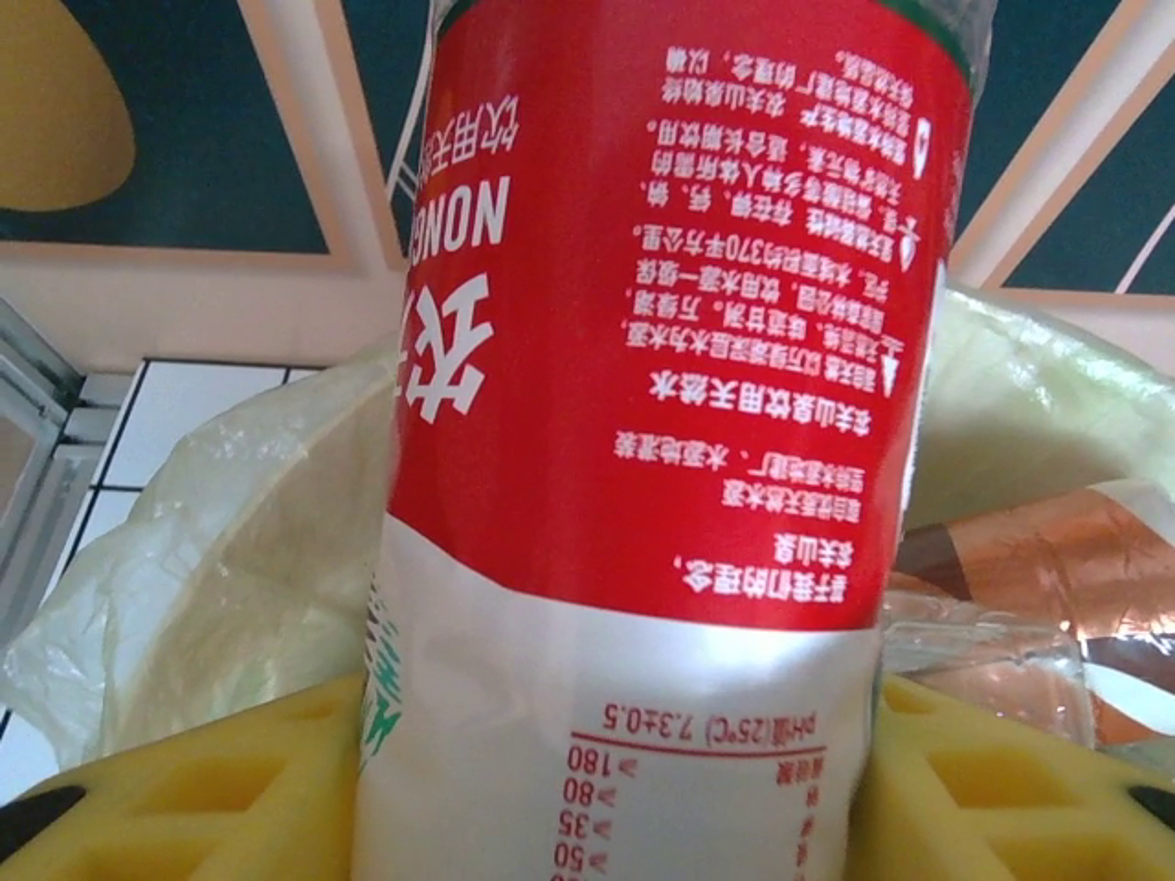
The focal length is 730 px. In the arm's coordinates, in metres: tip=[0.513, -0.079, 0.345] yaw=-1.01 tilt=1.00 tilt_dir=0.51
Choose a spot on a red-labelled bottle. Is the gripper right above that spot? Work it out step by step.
Red-labelled bottle: at (661, 366)
Spot straight below the gripper: (594, 708)
Gap right in the image ≈ 0.001 m
Gap up in the image ≈ 0.015 m
Image right, in the arm's axes = (cos(yaw), sin(yaw)) = (cos(-1.01), sin(-1.01)) = (0.532, -0.847)
Image up, in the arm's axes = (-sin(yaw), cos(yaw)) = (0.847, 0.532)
Move = gap right * image right + gap up * image up = 0.001 * (0.532, -0.847) + 0.015 * (0.847, 0.532) = (0.013, 0.007) m
New position = tip + move = (0.513, -0.079) + (0.013, 0.007) = (0.526, -0.072) m
Length of the move = sqrt(0.013^2 + 0.007^2) = 0.015 m
Lined up (within 0.02 m)? 0.015 < 0.02, so yes
